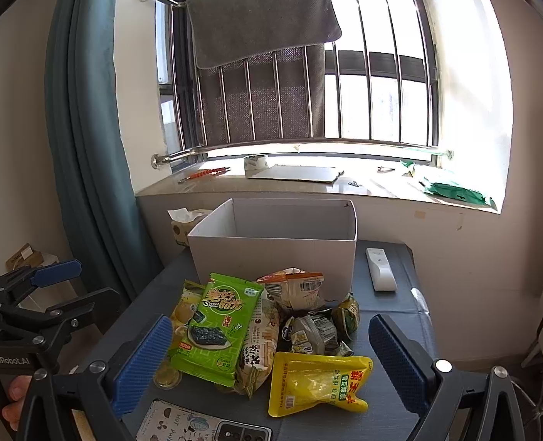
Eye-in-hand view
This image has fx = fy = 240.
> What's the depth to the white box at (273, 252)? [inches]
Maybe 14.3 in.
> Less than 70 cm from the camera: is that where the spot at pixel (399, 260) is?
Yes.
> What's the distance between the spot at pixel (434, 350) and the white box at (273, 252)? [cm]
30.8 cm
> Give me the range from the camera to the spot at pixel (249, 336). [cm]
Estimated at 26.1 cm.
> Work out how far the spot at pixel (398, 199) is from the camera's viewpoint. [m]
The spot at pixel (398, 199) sits about 0.527 m away.
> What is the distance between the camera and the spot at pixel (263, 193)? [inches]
Roughly 24.7 in from the viewpoint.
